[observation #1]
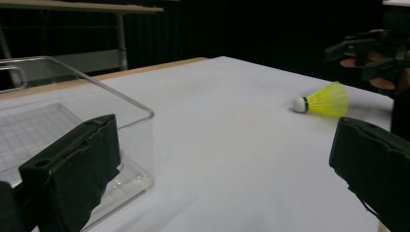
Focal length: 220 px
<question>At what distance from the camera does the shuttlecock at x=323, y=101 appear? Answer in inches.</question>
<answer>roughly 14.7 in</answer>
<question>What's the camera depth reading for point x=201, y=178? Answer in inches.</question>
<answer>roughly 8.9 in</answer>
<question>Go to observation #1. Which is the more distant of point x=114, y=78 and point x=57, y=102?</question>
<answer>point x=114, y=78</answer>
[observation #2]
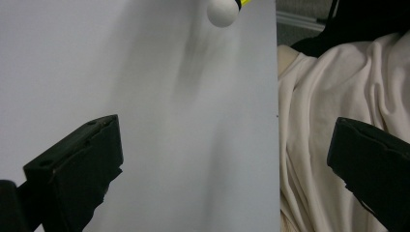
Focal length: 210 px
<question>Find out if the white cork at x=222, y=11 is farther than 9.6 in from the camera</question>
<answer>nope</answer>
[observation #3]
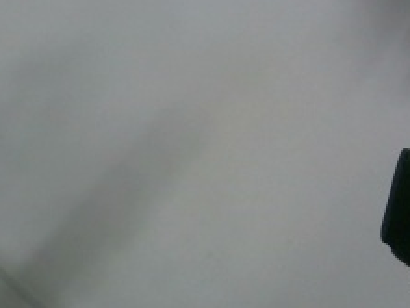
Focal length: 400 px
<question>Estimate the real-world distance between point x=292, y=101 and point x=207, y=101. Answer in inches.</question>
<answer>roughly 2.4 in</answer>
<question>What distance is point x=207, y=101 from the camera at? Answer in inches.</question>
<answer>roughly 10.7 in</answer>
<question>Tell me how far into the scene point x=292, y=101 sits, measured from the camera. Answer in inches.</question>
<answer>roughly 11.5 in</answer>
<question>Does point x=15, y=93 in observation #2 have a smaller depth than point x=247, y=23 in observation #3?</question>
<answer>yep</answer>
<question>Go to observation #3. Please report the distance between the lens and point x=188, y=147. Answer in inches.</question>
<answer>roughly 10.2 in</answer>
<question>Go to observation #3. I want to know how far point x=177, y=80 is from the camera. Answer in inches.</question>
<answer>roughly 10.6 in</answer>
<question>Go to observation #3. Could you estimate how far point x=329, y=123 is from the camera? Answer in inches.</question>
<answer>roughly 11.6 in</answer>
